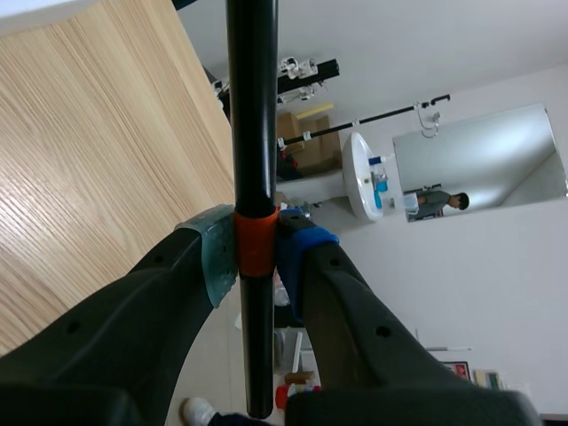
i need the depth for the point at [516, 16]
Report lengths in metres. It's 1.781 m away.
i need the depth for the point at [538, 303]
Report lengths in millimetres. Roughly 2138 mm.
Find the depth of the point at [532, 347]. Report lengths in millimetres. That's 2113 mm.
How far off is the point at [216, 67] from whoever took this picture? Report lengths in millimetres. 2017 mm, roughly.
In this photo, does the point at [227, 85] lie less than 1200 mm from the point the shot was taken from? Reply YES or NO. NO.
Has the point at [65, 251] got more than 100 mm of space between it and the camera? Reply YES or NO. YES.
